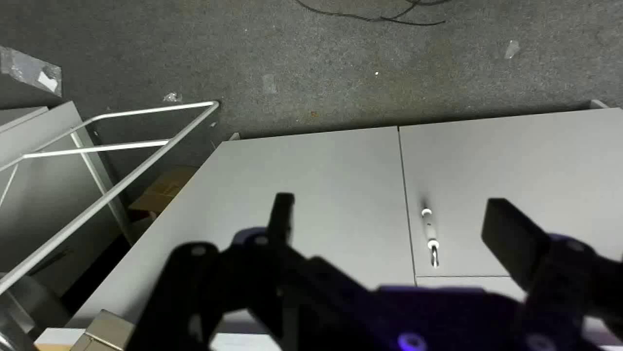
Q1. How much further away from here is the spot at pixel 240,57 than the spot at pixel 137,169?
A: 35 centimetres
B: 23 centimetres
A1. A

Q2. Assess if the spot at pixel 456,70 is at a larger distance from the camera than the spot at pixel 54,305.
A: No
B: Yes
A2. B

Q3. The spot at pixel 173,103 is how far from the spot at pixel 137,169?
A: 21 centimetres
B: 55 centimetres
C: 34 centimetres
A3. B

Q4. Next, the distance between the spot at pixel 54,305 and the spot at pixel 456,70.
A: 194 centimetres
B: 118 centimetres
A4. B

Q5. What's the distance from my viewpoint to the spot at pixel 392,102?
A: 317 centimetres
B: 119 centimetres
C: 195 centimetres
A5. B

